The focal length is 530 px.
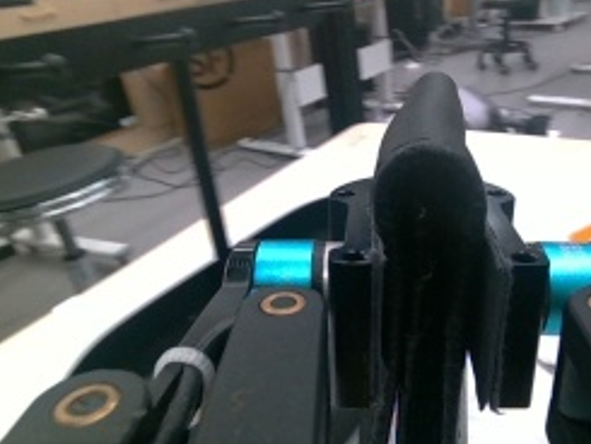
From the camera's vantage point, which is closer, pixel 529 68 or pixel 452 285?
pixel 452 285

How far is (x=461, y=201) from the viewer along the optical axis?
0.08 m

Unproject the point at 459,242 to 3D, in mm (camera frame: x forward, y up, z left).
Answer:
(81, -3, -26)

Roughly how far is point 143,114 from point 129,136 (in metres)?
0.14

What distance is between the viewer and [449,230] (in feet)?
0.27

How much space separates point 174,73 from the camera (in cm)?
30.6

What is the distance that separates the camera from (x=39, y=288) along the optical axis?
1813 millimetres

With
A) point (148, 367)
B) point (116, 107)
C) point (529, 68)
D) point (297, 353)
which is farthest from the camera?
point (529, 68)

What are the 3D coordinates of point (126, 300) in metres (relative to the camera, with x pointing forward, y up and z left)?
(0.442, -0.063, 0.132)

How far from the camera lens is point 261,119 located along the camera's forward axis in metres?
2.79

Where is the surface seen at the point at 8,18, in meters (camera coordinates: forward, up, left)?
(2.285, 0.823, 1.141)

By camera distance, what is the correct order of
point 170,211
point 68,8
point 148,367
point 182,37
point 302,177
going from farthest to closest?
point 68,8 > point 170,211 > point 302,177 > point 148,367 > point 182,37

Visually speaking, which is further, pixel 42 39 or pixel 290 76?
pixel 290 76

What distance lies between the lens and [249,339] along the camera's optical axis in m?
0.07

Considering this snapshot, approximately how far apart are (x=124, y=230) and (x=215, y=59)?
967mm

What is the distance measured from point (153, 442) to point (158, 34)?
25.7 cm

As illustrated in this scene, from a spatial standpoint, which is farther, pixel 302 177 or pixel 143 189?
pixel 143 189

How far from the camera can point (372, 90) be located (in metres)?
2.73

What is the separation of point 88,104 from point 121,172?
5.848ft

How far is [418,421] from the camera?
0.285ft

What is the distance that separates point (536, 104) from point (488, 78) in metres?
0.63

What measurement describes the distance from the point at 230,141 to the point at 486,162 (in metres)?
2.29

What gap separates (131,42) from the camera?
27.1cm
